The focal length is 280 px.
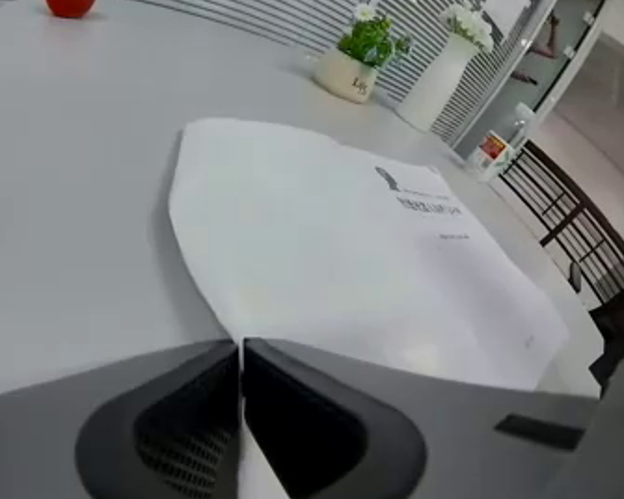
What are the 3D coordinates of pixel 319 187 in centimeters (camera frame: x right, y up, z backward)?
(0.6, 4.6, -20.8)

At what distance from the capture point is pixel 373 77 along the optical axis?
1.680ft

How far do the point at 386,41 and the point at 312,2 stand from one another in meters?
0.439

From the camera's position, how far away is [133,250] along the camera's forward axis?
110 mm

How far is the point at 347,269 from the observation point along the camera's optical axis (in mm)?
167

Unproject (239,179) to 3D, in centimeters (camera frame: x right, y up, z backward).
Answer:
(-4.5, 4.4, -16.9)

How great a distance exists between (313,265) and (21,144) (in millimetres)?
185

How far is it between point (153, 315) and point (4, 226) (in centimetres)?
8.0

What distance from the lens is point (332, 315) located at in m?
0.140

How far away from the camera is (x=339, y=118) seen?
1.292 feet

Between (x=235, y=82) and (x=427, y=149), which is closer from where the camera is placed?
(x=235, y=82)

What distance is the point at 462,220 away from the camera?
0.319 metres

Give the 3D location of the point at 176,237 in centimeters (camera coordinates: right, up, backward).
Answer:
(-6.6, 0.4, -12.6)

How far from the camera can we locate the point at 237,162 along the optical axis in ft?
0.585

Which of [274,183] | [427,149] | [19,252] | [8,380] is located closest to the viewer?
[8,380]

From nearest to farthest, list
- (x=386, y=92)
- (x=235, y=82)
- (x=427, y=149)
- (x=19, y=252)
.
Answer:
(x=19, y=252)
(x=235, y=82)
(x=427, y=149)
(x=386, y=92)

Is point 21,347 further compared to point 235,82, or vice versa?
point 235,82

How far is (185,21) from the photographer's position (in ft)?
1.460

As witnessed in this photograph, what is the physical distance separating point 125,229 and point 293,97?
13.05 inches

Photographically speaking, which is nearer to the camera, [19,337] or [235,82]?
[19,337]

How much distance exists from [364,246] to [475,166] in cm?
54.6

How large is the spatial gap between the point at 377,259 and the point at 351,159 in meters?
0.126

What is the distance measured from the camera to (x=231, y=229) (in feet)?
0.463
